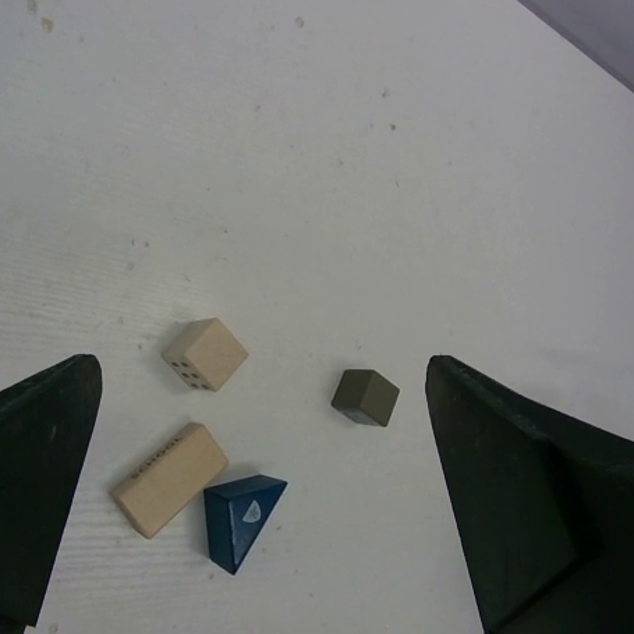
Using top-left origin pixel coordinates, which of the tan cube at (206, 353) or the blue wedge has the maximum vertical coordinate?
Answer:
the blue wedge
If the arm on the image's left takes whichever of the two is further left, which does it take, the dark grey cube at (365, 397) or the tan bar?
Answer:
the tan bar
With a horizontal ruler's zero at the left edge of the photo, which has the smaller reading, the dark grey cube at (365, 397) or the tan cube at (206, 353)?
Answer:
the tan cube
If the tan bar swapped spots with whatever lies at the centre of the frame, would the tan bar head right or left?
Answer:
right
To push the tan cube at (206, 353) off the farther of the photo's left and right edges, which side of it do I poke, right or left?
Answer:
left
